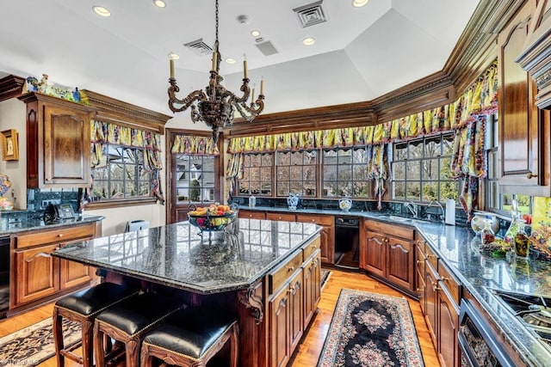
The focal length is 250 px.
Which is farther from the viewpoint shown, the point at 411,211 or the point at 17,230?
the point at 411,211

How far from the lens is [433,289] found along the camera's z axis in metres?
2.01

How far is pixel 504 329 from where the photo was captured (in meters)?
0.90

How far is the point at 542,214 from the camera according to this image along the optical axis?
173 cm

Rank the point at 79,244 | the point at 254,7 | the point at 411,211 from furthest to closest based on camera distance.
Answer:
1. the point at 411,211
2. the point at 254,7
3. the point at 79,244

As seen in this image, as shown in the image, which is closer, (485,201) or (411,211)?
(485,201)

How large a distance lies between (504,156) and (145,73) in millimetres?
4668

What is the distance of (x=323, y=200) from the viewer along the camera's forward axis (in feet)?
15.8

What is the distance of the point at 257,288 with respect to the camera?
145cm

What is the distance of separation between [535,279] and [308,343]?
1.73 m

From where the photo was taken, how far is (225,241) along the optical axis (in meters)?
2.10

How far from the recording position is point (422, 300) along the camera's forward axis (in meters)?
2.71

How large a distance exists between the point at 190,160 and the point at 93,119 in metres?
1.90

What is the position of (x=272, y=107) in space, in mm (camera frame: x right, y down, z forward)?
(-62, -1565, 5016)

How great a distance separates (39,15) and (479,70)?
4.68 m

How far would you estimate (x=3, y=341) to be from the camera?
2.26 meters

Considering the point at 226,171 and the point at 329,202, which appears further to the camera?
the point at 226,171

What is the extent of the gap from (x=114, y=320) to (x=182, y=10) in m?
2.89

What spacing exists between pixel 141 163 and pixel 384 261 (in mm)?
4652

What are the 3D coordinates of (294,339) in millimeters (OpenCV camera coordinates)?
(151, 1273, 2006)

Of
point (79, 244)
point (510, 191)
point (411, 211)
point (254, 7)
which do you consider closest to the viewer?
point (510, 191)

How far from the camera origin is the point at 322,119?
15.5 ft

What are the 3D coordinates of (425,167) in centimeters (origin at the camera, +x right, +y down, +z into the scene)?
(226, -25, 369)
